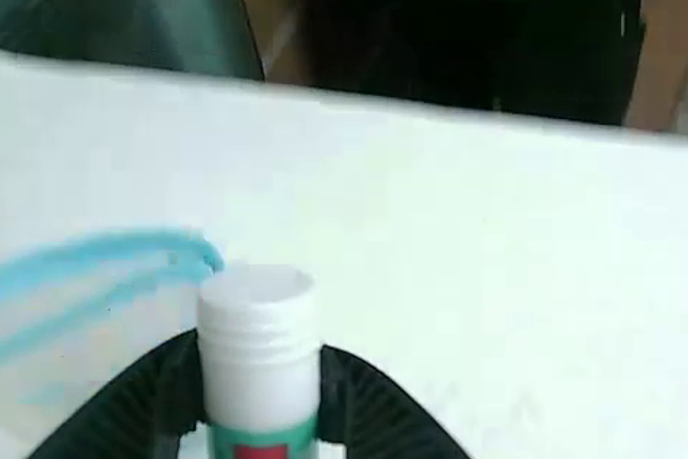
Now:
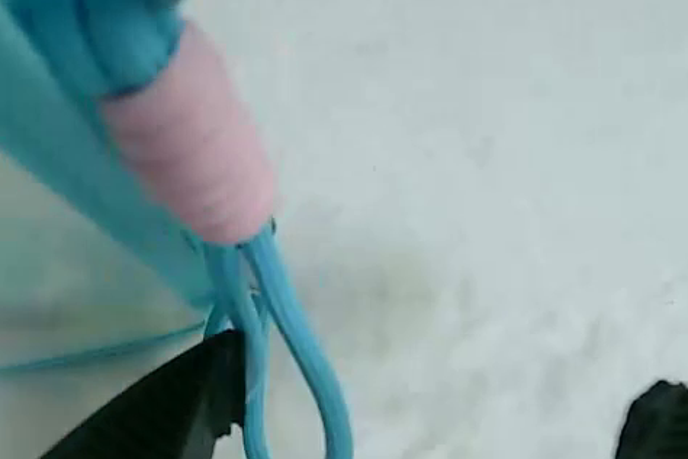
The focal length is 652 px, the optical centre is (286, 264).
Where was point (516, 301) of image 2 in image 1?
[427, 400]
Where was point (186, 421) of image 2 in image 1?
on the gripper
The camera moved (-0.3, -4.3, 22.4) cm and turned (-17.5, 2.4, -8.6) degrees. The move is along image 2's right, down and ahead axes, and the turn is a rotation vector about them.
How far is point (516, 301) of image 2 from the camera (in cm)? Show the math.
Match in image 1: (427, 400)
Lens distortion: small
Without the rotation = (427, 400) rotated by (17.5, -2.4, 8.6) degrees = (389, 216)
Shift in x = 389 - 516 = -127 px
Pixels from centre = 389 - 286 = 103 px
Depth = (focal length · move right - pixels from centre · move ahead) / shift = (652 · (-0.3) - 103 · 22.4) / (-127) = (-195.6 - 2307.2) / (-127) = -2502.8 / (-127) = 19.7 cm
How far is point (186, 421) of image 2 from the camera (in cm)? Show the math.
Match in image 1: it moves with the camera, so can't triangulate
Depth ≈ 10.7 cm
